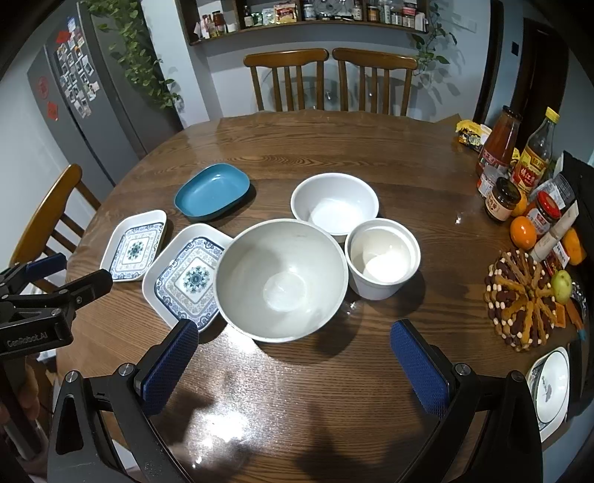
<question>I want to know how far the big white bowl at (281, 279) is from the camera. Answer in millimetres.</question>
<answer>Looks like 275 millimetres.</answer>
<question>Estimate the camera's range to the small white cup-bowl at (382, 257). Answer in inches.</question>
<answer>The depth is 10.0 inches.</answer>
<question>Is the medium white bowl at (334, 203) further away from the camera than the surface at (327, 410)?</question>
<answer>Yes</answer>
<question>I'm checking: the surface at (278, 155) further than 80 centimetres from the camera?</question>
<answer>No</answer>
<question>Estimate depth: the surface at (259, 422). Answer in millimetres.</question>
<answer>193 millimetres.</answer>
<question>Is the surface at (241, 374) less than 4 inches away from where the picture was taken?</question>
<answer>No</answer>
